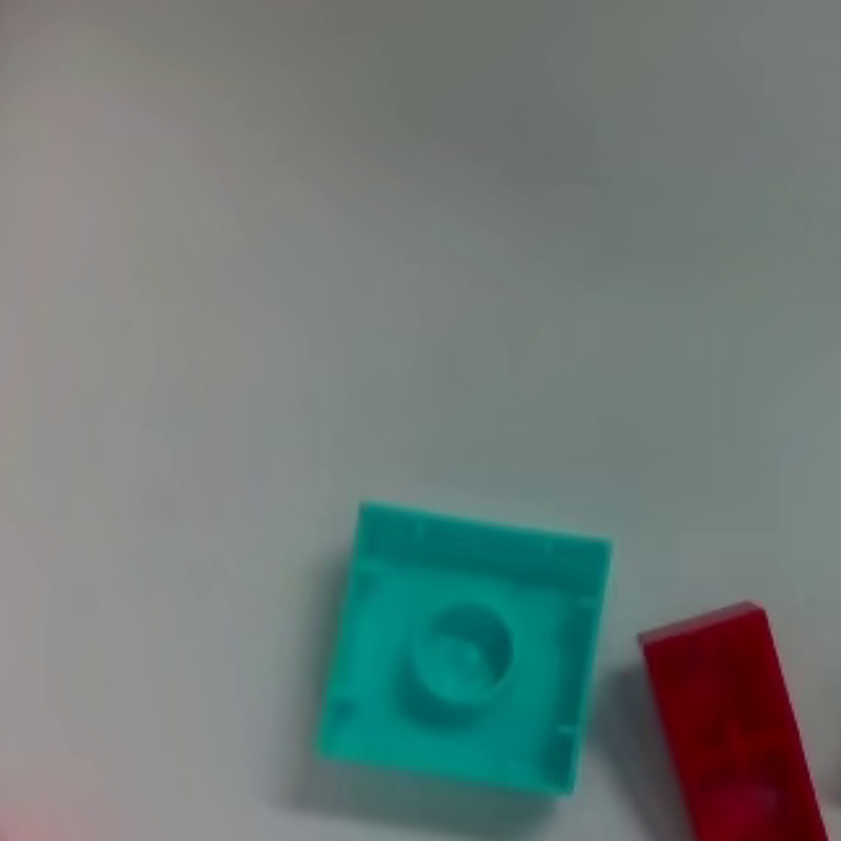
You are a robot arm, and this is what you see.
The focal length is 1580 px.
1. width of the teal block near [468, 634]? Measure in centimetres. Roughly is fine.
3 cm or so.
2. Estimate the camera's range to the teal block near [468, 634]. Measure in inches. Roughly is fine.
Maybe 8 in.
